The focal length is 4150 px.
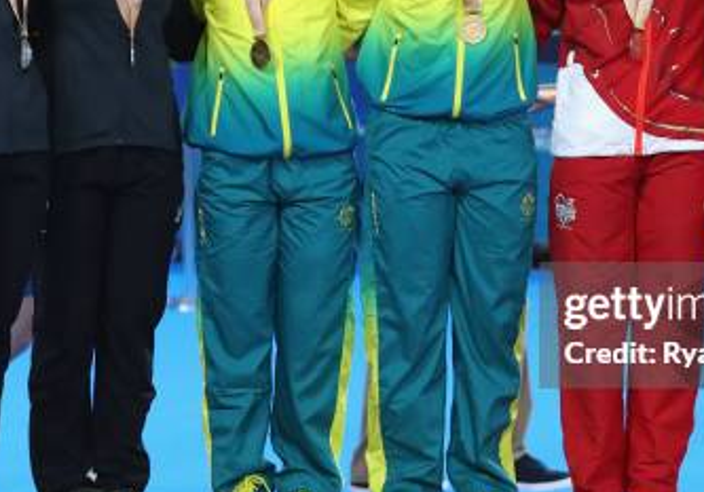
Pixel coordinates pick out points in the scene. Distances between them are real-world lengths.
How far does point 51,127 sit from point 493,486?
1.37 m

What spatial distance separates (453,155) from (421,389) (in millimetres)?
581

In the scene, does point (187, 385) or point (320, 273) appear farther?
point (187, 385)

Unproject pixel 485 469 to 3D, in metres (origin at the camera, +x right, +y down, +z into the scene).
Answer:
(0.31, 0.53, 9.75)

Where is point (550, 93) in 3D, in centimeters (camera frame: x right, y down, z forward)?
(50, -38, 1048)

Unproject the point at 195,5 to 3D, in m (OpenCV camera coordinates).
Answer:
(-0.37, -0.57, 9.79)

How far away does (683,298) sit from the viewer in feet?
31.4

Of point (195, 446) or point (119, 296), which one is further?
point (195, 446)

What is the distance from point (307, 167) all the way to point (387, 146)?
0.65 feet

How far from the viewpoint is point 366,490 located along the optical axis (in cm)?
1260

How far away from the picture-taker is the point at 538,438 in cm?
1487

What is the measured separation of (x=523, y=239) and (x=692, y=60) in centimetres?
57

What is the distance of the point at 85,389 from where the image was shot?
9542 millimetres

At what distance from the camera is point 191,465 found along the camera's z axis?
535 inches

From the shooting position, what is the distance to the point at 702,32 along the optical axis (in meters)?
9.67

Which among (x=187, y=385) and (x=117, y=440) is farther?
(x=187, y=385)

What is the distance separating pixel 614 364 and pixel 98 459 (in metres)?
1.22

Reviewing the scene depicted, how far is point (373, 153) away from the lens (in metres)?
9.70

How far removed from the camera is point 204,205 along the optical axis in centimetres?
966

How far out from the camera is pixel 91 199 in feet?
30.6

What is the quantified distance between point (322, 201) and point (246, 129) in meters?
0.26
